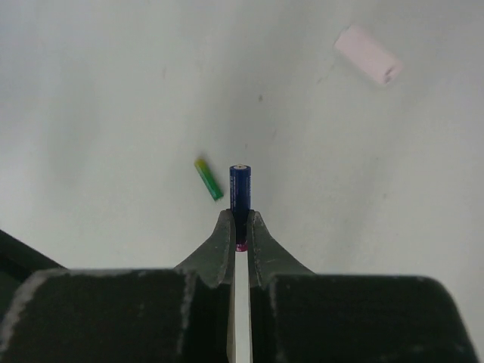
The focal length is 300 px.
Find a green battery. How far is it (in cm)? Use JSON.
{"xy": [202, 168], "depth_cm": 29.4}
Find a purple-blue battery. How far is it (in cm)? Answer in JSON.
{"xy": [239, 172], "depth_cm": 14.1}
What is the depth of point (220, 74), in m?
0.298
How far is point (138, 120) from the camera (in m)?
0.313
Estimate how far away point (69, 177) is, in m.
0.328
